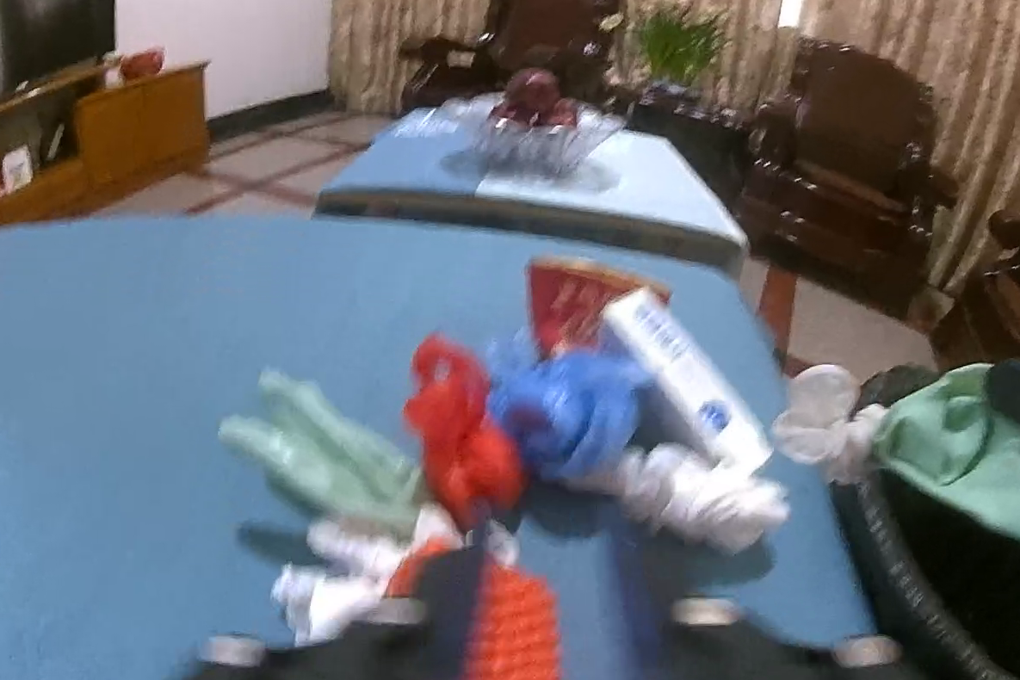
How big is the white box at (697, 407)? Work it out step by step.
Actual span ≈ 12.2 cm
Opposite edges: (613, 302), (751, 473)
Apparent span = √((751 − 613)² + (473 − 302)²) = 220 px
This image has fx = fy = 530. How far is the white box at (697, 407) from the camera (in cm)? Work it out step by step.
Distance from the camera = focal length × actual span / apparent span = 530 × 12.2 / 220 = 29.4 cm
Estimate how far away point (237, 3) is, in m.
2.23
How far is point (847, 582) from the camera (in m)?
0.26
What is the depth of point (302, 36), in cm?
285.1
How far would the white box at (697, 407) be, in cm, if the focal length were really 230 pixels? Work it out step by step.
Distance from the camera = focal length × actual span / apparent span = 230 × 12.2 / 220 = 12.8 cm
